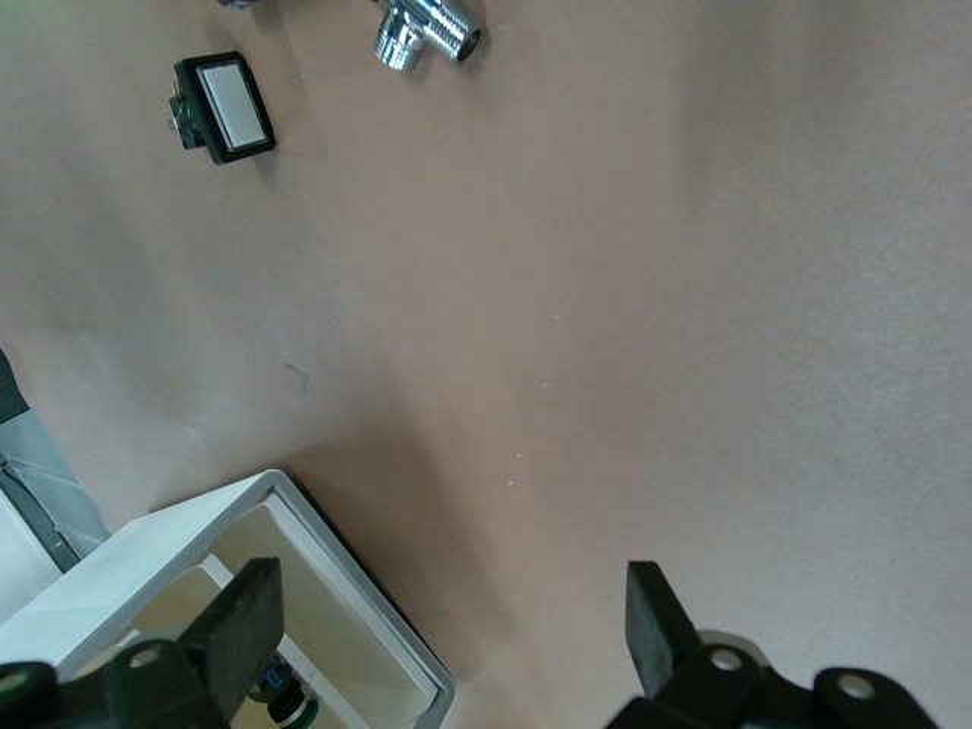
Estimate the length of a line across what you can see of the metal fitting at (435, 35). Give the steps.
Real size: about 4.5 cm
Edges: (378, 35), (482, 35)
Size in the image = 482 - 378 = 104 px
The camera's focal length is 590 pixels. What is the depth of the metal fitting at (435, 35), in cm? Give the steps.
Distance = focal length * real size / size in the image = 590 * 4.5 / 104 = 25.5 cm
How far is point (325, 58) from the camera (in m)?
0.284
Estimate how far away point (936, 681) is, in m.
0.299
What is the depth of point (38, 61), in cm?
38.5
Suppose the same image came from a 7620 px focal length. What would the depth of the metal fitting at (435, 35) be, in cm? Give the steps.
Distance = focal length * real size / size in the image = 7620 * 4.5 / 104 = 329.7 cm
